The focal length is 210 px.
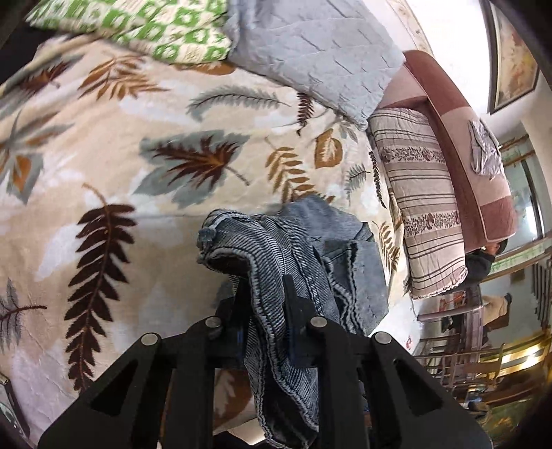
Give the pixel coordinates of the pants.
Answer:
[293,248]

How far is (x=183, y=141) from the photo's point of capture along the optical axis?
0.24 metres

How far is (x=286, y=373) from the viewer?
3.27 inches

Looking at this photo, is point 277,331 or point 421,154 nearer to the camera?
point 277,331

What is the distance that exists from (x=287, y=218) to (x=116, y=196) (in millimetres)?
212

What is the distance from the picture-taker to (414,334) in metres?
1.84

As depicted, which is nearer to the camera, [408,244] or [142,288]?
[142,288]

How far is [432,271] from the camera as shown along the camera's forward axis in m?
0.53

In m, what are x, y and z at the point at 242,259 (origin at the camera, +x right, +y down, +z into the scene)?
(-0.012, 0.017, 0.110)

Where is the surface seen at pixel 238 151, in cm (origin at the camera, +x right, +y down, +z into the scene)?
(-4.0, -10.9, 29.7)

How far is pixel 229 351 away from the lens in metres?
0.07

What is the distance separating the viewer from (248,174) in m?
0.29

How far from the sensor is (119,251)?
16.4 centimetres

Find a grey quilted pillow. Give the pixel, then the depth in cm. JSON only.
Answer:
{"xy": [321, 51], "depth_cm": 36.9}

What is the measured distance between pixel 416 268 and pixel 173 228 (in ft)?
2.28

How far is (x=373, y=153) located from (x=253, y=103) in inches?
20.79

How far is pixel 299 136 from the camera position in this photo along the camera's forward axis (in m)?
0.41

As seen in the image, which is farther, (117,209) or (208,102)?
(208,102)

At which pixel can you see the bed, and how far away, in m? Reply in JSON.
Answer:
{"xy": [103, 180], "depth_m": 0.169}

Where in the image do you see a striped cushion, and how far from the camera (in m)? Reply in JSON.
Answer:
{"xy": [424, 204], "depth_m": 0.585}

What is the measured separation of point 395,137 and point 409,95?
1.006 feet
